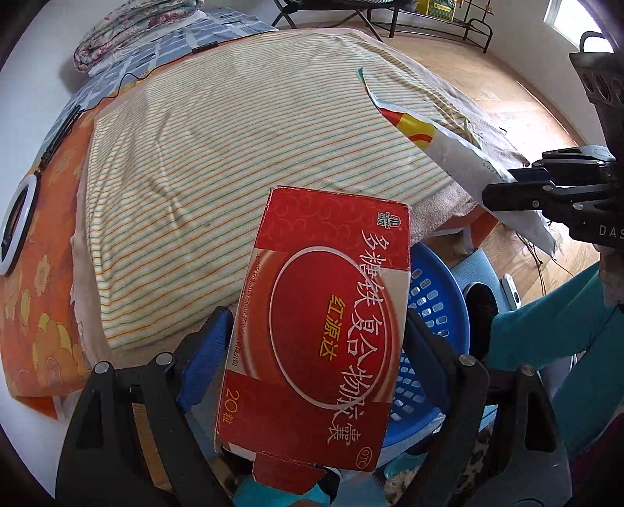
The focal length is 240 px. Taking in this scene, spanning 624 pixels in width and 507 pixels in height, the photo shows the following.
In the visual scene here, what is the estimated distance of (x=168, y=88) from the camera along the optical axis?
28.7 cm

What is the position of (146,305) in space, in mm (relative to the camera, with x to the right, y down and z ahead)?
(-143, 51, 164)

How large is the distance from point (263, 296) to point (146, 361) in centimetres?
15.4

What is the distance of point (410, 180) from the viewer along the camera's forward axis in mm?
221

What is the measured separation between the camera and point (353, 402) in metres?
0.082

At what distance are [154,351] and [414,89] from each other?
1.547 ft

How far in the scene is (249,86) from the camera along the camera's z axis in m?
0.279

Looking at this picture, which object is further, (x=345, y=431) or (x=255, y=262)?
(x=255, y=262)

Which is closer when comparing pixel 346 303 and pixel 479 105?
pixel 346 303

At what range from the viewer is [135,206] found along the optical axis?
0.659ft

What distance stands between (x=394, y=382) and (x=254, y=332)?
6.3cm

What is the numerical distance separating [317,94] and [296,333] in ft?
0.973

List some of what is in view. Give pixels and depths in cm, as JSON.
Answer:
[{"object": "blue basket", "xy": [433, 312], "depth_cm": 27.8}, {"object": "red box", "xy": [323, 323], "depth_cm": 9.7}]

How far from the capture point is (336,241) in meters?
0.112

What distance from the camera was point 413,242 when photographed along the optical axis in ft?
0.664

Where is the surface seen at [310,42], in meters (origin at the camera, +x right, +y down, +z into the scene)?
(-0.006, -0.413, 0.357)

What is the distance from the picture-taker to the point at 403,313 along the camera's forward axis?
0.316 feet

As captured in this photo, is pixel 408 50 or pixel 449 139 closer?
pixel 449 139
